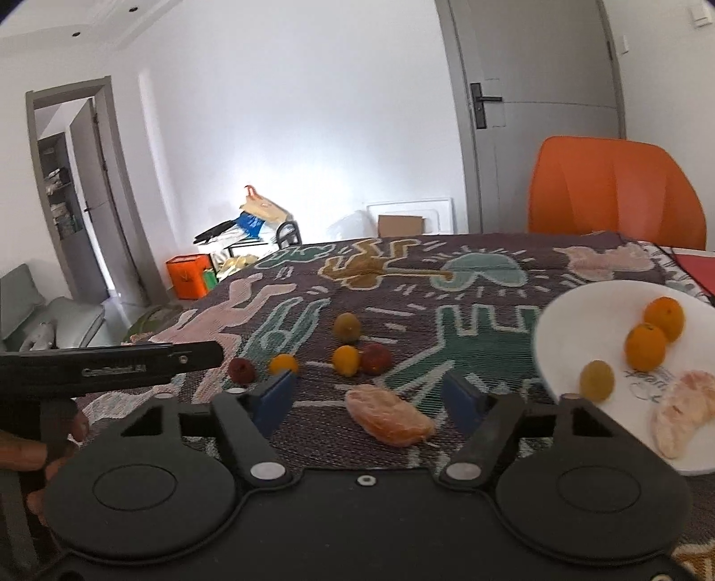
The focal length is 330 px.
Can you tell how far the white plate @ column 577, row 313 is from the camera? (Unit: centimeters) The estimated depth of the white plate @ column 577, row 313 from the camera is 23.2 cm.
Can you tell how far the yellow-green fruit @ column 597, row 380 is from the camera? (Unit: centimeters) The estimated depth of the yellow-green fruit @ column 597, row 380 from the camera is 17.5 cm.
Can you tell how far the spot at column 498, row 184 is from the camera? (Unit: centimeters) The estimated depth of the spot at column 498, row 184 from the camera is 151.2 cm.
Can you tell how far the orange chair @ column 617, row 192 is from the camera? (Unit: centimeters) The estimated depth of the orange chair @ column 617, row 192 from the camera is 58.7 cm.
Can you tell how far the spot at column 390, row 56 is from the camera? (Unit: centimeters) The estimated depth of the spot at column 390, row 56 from the camera is 136.1 cm.
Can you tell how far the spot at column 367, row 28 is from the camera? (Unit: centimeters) The estimated depth of the spot at column 367, row 28 from the camera is 131.1 cm.
